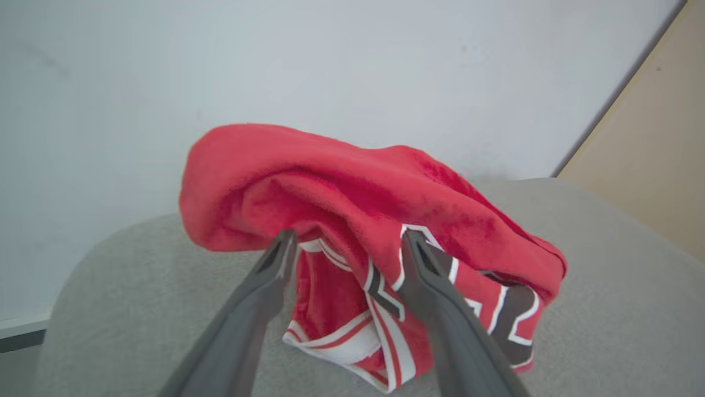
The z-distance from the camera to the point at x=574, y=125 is 75.7 centimetres.
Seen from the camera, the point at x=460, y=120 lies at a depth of 54.1 centimetres.
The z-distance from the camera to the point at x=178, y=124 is 32.7 centimetres.
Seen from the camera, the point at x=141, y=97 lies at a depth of 29.1 centimetres.
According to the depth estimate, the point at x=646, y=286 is 29.6 centimetres from the camera.
